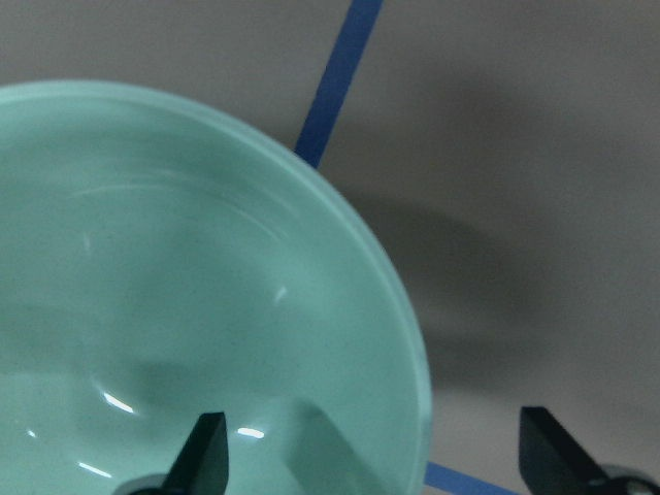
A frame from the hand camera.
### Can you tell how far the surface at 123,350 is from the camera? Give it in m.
Estimated at 0.169 metres.

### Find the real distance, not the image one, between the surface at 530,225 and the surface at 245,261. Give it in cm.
approx 10.3 centimetres

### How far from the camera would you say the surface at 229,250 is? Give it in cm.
Approximately 16.5 centimetres.

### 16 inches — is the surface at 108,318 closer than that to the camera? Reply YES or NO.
YES

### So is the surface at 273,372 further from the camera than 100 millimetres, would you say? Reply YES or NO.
YES

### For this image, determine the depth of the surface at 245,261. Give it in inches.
Its depth is about 6.5 inches.

